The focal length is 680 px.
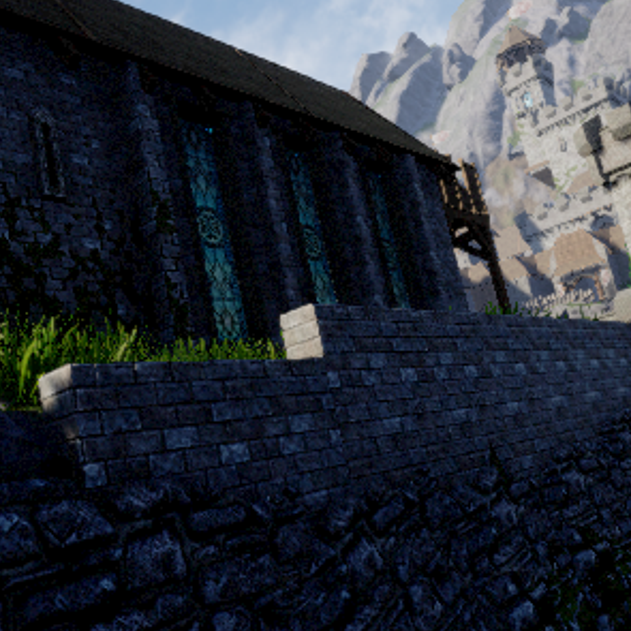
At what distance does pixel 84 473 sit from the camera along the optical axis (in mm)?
4726

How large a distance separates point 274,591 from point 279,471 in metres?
1.07

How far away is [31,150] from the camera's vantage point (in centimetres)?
1054

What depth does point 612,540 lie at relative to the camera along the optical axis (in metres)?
10.7

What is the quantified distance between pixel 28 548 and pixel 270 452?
8.32 ft

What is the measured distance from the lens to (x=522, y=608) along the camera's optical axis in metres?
8.04

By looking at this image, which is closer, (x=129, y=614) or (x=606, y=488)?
(x=129, y=614)

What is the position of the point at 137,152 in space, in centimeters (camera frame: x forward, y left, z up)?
(1198, 322, 288)

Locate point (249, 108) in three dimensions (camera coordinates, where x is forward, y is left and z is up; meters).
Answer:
(14.52, 1.49, 4.34)

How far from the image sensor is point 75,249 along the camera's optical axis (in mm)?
10652

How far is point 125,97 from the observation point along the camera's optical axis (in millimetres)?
12274

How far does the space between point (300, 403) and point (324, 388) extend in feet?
1.41

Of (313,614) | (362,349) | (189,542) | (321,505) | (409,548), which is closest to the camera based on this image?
(189,542)

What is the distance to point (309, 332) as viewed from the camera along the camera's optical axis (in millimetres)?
7355

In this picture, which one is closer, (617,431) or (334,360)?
(334,360)

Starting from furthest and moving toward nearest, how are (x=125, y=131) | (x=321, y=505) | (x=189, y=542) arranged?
(x=125, y=131) → (x=321, y=505) → (x=189, y=542)

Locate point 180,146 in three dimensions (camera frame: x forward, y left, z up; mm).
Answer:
(12765, 2600, 3159)

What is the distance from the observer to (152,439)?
5.27 metres

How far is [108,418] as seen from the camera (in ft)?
16.4

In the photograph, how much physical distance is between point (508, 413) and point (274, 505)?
16.1 ft

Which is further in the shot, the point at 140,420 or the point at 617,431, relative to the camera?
the point at 617,431

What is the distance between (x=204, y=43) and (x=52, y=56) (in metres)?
5.80

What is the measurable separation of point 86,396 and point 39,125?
24.3ft
